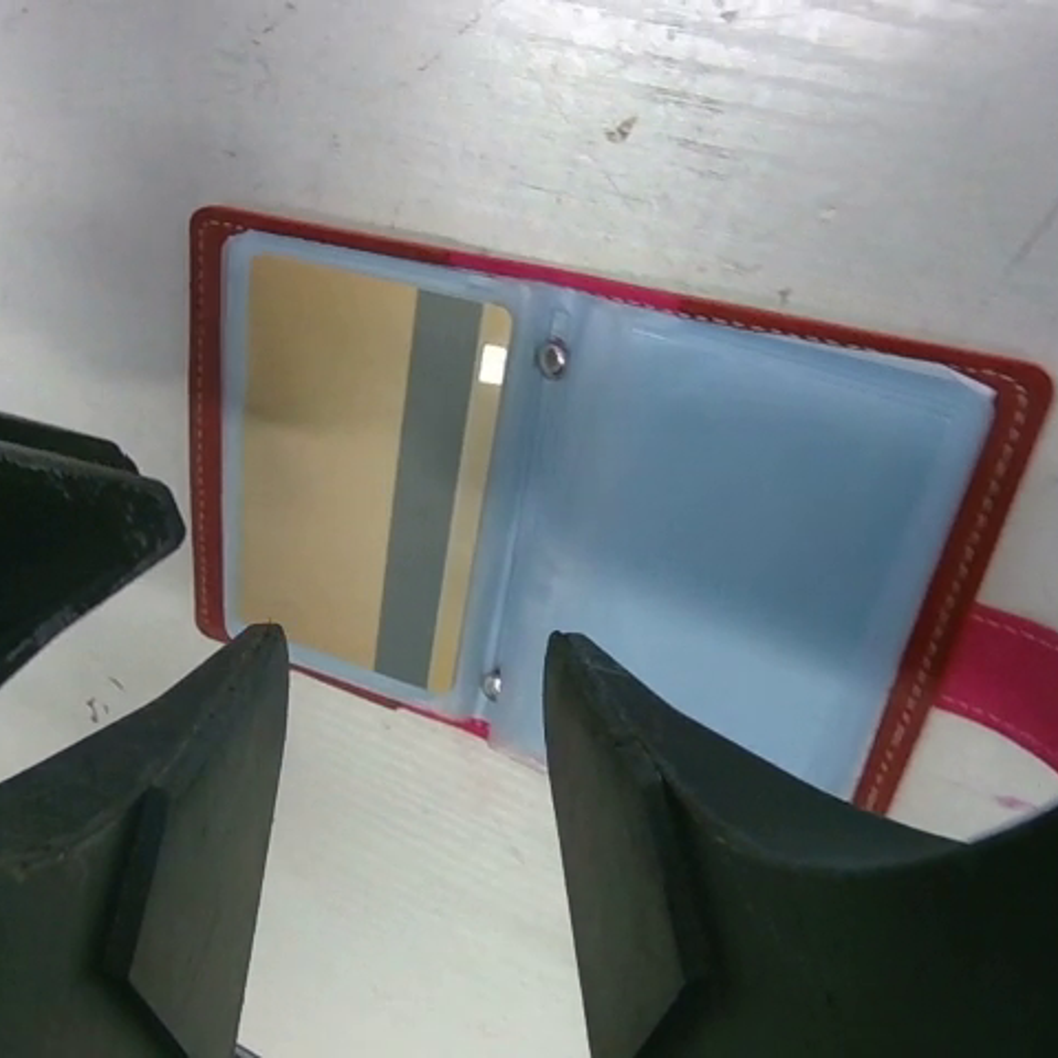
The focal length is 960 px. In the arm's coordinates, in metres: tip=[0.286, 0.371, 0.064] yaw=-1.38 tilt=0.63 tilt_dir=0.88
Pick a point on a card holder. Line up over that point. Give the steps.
Card holder: pixel (525, 450)
Spot straight below the gripper: (517, 536)
Offset right in the picture ≈ 0.001 m
Offset up in the picture ≈ 0.017 m
Picture right, in the arm's axes = (cos(yaw), sin(yaw)) = (cos(-1.38), sin(-1.38)) = (0.190, -0.982)
Picture up, in the arm's axes = (-sin(yaw), cos(yaw)) = (0.982, 0.190)
Move = offset right × picture right + offset up × picture up = 0.001 × (0.190, -0.982) + 0.017 × (0.982, 0.190) = (0.017, 0.002) m
Goal = tip + move = (0.286, 0.371) + (0.017, 0.002) = (0.303, 0.373) m
Distance to move = √(0.017² + 0.002²) = 0.017 m
Lined up already (within 0.02 m)? 0.017 < 0.02, so yes
